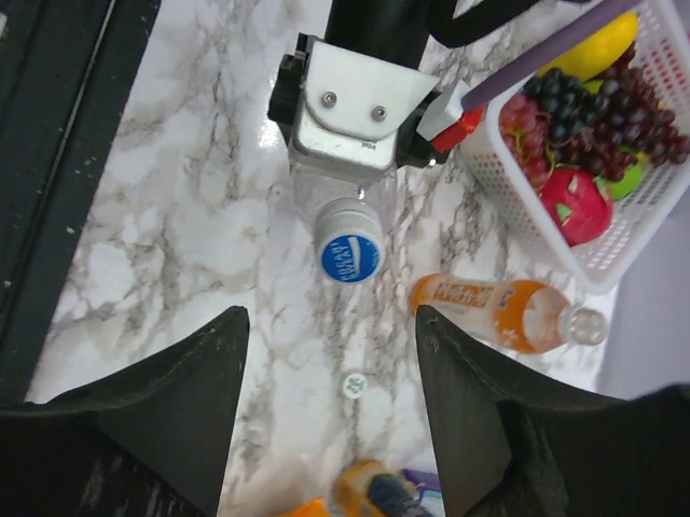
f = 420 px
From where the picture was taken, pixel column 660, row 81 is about 58 centimeters away.
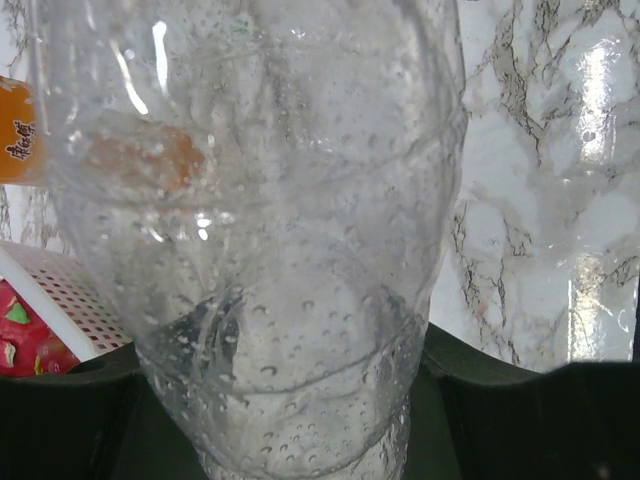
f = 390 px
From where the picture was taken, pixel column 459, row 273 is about 28 centimeters away.
